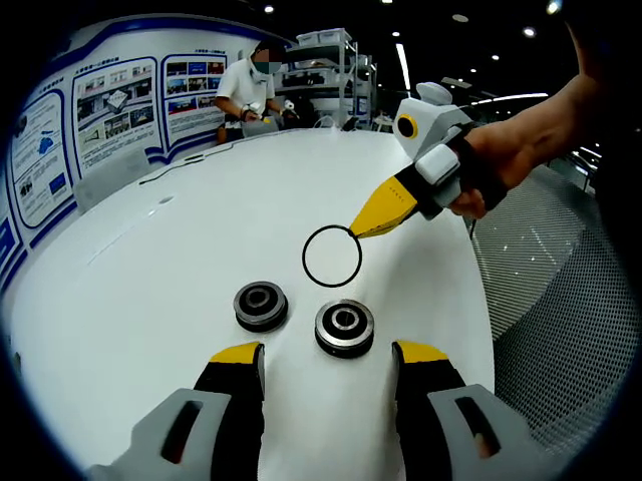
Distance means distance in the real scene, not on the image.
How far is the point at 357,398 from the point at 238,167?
61.4 cm

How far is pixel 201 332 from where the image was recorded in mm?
145

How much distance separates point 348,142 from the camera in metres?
0.899

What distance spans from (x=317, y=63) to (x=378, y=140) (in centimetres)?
322.2

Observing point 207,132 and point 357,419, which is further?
point 207,132

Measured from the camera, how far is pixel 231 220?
0.295m

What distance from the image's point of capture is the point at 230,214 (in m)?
0.310

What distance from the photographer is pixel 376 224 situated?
5.38 inches

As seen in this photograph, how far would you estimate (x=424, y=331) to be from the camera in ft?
0.491

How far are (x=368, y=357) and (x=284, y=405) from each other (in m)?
0.068

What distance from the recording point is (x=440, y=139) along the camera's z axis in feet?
0.529

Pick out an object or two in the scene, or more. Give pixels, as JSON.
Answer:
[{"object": "blue-framed wall posters", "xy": [192, 85]}]

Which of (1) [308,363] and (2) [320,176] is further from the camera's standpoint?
(2) [320,176]

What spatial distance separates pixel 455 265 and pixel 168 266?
346mm

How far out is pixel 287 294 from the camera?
0.607 ft

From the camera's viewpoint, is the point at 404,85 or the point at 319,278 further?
the point at 404,85

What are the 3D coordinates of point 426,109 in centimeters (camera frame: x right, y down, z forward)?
(9.5, -12.8, 15.2)

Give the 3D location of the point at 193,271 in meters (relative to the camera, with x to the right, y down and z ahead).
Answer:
(-0.148, 0.028, 0.204)
